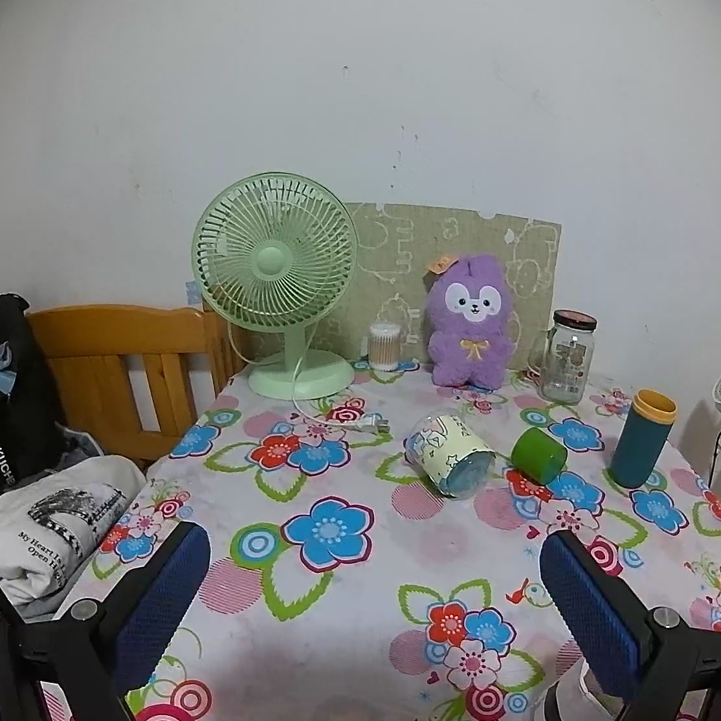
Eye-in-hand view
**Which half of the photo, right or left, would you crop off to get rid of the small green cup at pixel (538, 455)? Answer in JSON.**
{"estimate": "right"}

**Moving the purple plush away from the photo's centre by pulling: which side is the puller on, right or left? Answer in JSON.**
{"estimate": "right"}

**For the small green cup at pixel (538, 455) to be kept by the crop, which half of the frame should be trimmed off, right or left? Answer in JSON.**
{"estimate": "left"}

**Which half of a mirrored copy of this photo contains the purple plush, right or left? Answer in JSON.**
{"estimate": "left"}

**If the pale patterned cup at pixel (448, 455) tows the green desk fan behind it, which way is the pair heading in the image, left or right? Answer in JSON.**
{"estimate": "right"}

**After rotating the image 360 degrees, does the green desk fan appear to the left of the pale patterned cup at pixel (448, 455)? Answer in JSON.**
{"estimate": "yes"}

